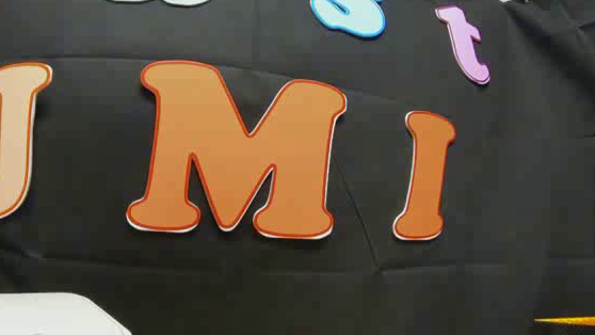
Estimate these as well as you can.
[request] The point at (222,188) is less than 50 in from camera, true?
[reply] yes
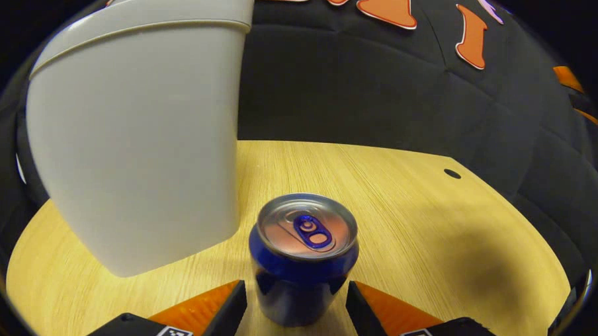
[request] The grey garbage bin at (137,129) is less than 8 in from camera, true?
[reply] yes
